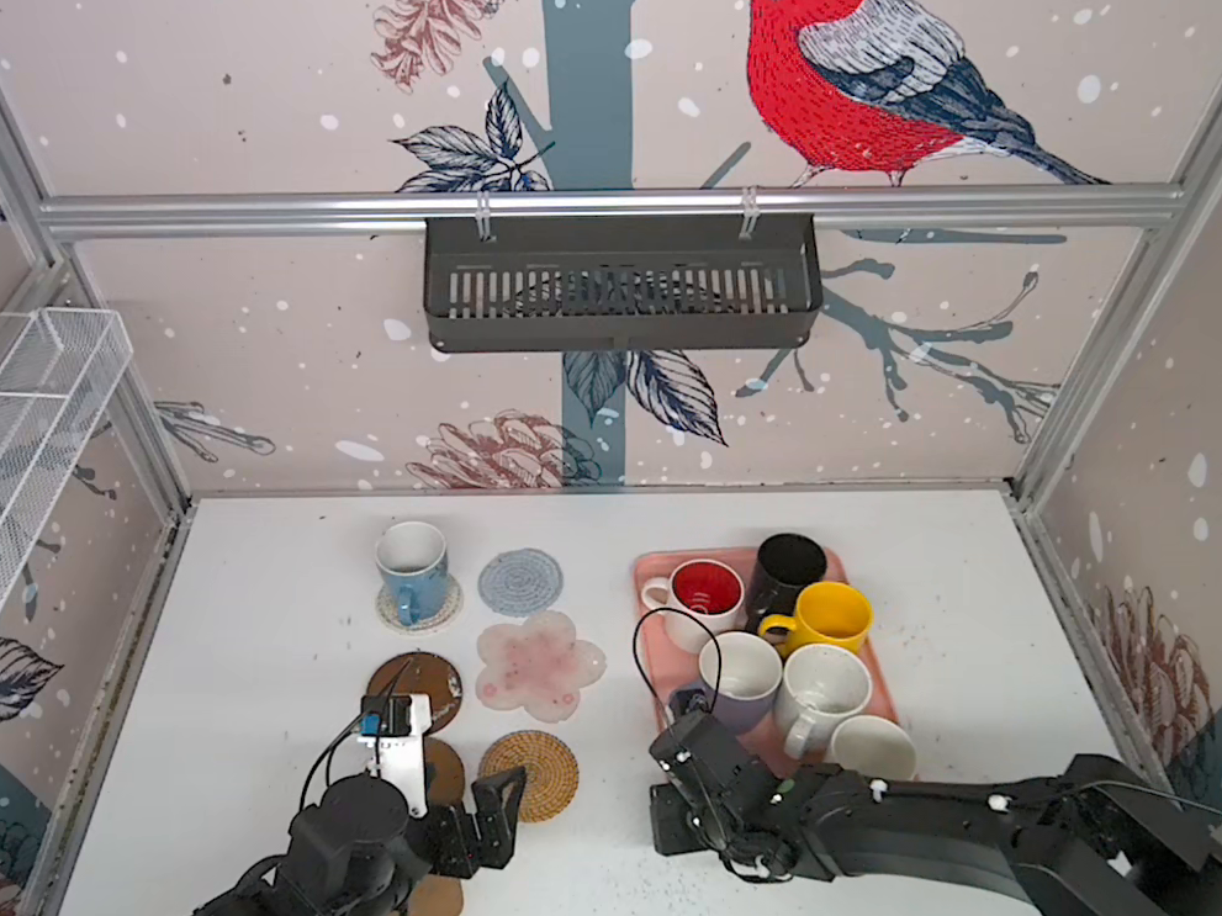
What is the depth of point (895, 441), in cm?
123.2
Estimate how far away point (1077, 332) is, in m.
1.084
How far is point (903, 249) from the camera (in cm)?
100.9
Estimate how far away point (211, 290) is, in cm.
103.5
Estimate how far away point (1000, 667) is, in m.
1.061
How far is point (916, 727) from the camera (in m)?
0.996
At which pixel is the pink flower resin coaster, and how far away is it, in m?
(538, 665), 1.052 m
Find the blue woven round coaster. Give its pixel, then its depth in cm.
(522, 581), 112.6 cm
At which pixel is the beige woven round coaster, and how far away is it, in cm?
(455, 599), 111.8 cm
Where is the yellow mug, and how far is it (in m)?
(826, 612), 1.019 m
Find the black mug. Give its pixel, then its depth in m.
(788, 561), 1.025 m
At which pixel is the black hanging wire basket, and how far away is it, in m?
(493, 286), 1.085 m
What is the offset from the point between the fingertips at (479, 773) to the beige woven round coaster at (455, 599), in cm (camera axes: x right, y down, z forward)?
-5.9, -13.7, 34.9
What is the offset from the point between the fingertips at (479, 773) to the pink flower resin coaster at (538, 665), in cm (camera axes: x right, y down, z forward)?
4.5, -6.2, 28.3
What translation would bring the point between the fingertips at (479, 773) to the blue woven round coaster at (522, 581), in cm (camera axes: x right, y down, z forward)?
2.3, -16.0, 35.7
